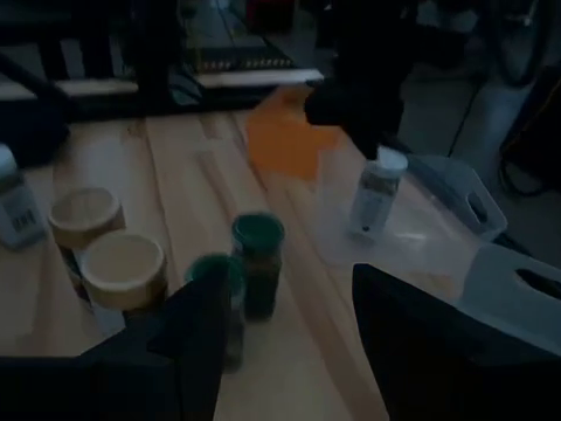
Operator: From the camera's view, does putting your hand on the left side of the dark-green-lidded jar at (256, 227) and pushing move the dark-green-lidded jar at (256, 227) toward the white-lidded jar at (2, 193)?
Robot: no
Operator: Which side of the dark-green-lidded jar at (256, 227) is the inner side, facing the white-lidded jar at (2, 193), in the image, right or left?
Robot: left
